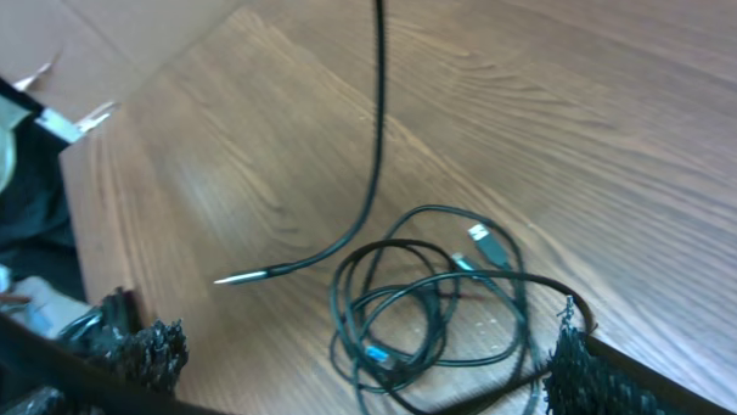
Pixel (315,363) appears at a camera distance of 35 centimetres.
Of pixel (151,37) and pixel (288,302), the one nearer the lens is pixel (288,302).
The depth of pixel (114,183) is 60 centimetres.
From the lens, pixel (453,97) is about 44 centimetres away.
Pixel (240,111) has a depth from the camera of 57 centimetres.
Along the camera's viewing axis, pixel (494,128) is 40 centimetres out.
